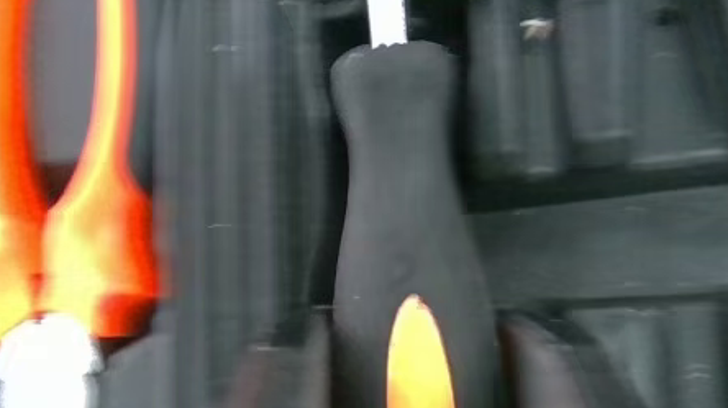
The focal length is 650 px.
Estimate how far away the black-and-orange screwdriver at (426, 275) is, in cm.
8.6
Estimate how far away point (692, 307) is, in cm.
9.6
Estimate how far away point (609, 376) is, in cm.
7.4
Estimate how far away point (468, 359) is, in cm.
8.1
